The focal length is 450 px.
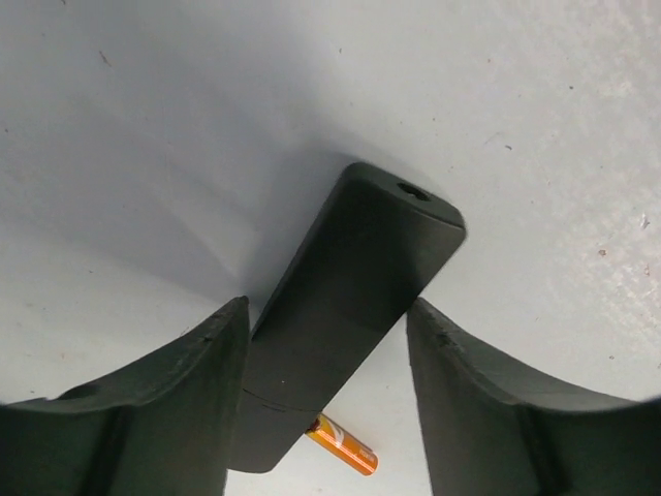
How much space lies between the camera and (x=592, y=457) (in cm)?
4.8

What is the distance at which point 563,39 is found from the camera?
99mm

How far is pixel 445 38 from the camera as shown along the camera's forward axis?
3.95 inches

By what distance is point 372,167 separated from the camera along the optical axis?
118mm

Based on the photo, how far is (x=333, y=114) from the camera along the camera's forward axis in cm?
11.2

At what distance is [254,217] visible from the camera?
0.430 feet

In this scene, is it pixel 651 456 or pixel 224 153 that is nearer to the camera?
pixel 651 456

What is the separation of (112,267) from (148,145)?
48 mm

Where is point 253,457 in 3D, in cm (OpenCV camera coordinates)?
(-3.2, 8.8, 18.6)

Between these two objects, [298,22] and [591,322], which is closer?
[298,22]

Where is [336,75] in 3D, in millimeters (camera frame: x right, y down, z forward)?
(1, -41, 106)

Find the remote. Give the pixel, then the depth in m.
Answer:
[356, 269], 0.128 m

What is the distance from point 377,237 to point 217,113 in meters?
0.053

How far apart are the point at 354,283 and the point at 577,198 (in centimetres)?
6.7

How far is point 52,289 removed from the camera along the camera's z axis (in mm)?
152

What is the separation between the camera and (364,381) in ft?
0.576

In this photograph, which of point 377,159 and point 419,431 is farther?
point 419,431

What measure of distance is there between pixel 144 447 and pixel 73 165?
89 mm
